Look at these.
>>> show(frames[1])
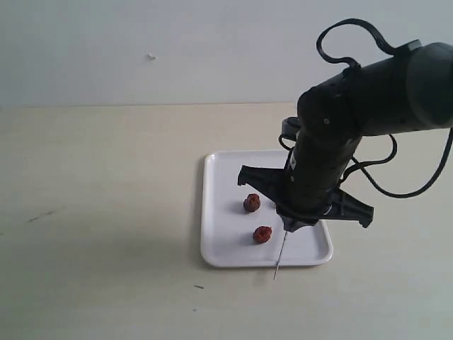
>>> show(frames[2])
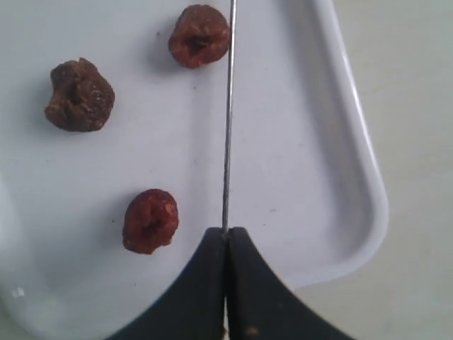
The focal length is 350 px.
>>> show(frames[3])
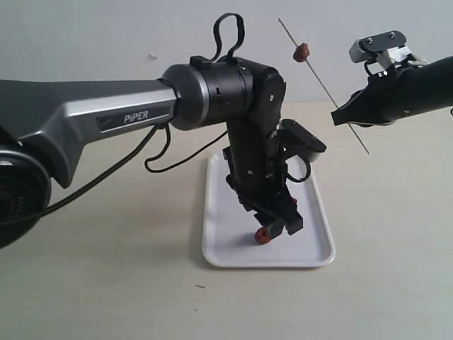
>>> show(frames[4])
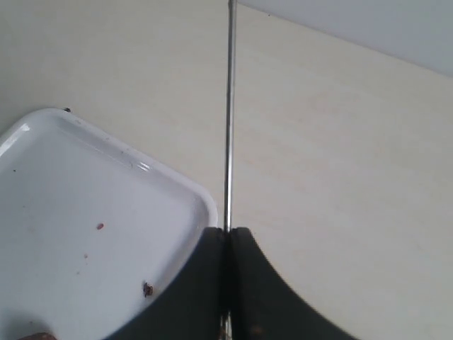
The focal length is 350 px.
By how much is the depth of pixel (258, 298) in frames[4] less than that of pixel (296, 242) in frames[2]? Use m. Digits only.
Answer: 0.090
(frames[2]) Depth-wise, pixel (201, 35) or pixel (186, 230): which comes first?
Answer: pixel (201, 35)
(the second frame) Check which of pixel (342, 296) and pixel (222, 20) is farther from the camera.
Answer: pixel (342, 296)
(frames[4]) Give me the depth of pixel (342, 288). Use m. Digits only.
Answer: 0.228
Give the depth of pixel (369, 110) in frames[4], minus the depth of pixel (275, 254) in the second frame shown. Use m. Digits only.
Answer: 0.128
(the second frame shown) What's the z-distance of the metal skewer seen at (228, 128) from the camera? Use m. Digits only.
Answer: 0.157
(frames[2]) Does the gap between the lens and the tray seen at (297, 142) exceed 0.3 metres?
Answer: no
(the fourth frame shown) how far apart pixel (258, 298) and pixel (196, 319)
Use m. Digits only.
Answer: 0.015
